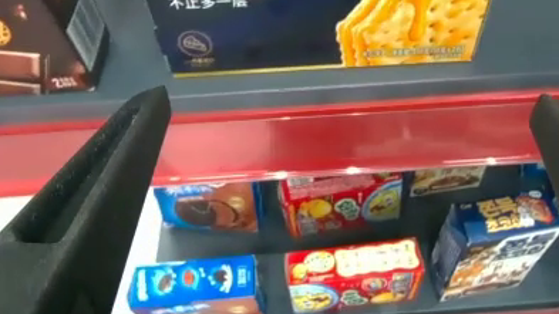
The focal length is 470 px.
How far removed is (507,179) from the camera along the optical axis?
0.601 metres

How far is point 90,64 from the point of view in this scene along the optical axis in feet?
0.788

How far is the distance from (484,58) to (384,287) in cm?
34.6

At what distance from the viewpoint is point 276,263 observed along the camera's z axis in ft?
1.968

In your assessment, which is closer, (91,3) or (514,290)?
(91,3)

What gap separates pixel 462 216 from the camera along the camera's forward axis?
0.452m

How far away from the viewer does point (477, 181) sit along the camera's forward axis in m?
0.603

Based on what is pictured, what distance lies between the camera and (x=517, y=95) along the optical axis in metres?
0.220

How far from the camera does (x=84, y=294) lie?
0.278 feet

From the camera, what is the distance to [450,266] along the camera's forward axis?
49.4 centimetres

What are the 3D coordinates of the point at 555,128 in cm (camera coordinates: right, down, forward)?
(6.7, -0.7, 10.7)

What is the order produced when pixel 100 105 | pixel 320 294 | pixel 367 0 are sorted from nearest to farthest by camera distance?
1. pixel 367 0
2. pixel 100 105
3. pixel 320 294

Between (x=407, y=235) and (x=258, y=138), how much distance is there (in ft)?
1.362

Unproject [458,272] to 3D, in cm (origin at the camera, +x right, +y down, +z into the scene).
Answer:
(19.2, 12.2, 48.8)

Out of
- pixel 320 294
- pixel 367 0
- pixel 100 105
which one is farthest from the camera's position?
pixel 320 294

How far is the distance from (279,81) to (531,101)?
126mm

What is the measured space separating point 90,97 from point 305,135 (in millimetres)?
111

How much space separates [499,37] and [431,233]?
0.390 metres

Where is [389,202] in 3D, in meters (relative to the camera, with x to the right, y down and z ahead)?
(0.140, 0.057, 0.582)

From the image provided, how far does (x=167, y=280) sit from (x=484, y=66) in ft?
1.322

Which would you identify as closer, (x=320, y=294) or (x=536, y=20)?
(x=536, y=20)

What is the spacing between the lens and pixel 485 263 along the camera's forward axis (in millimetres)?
478
